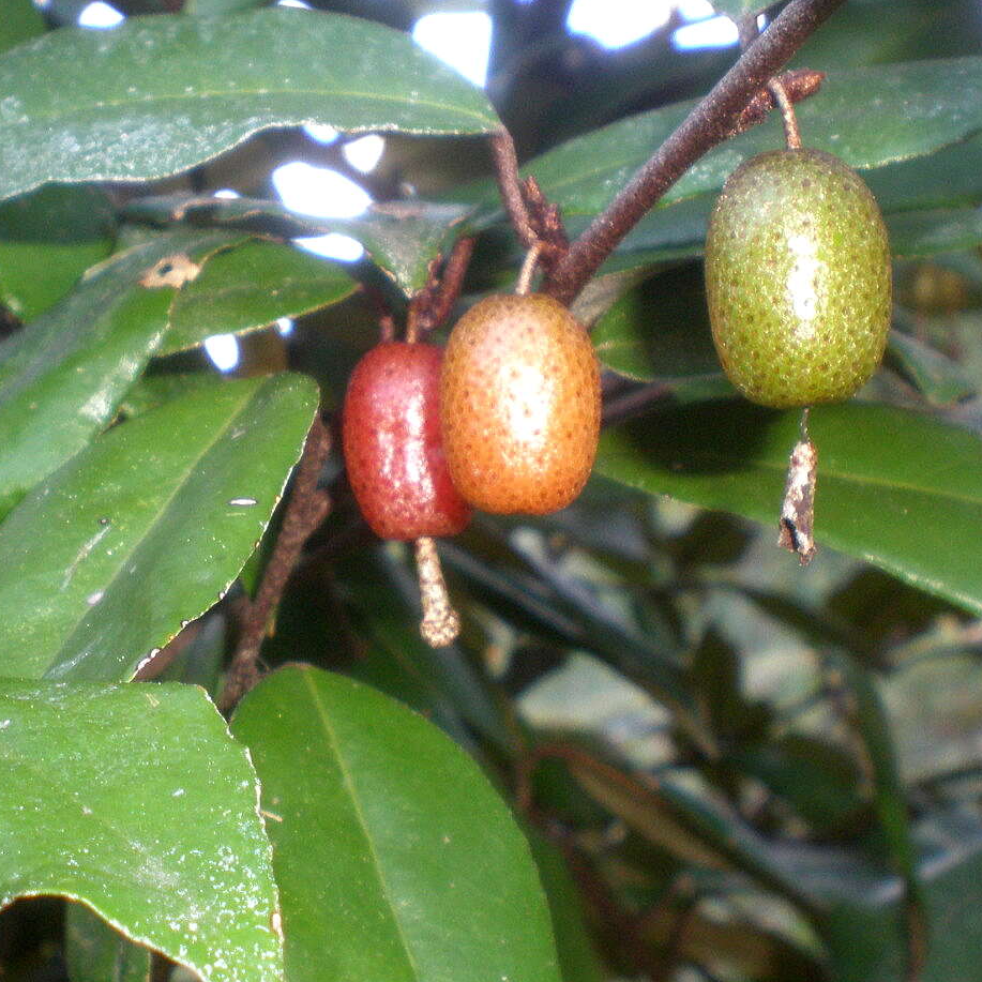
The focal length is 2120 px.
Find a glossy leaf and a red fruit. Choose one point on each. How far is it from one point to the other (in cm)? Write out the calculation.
Glossy leaf: at (121, 112), depth ≈ 17.3 cm
Red fruit: at (399, 444), depth ≈ 17.3 cm
Gap across the image ≈ 3.5 cm
Depth gap = 17.3 − 17.3 = 0.0 cm
Distance = √(gap across the image² + depth gap²) = √(3.5² + 0.0²) = 3.5 cm
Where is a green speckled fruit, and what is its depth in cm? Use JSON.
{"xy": [797, 280], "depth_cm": 14.7}
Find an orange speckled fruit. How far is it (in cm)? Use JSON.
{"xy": [520, 405], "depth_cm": 15.8}
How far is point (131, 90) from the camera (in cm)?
17.5
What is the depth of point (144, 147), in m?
0.17
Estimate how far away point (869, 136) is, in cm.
16.3
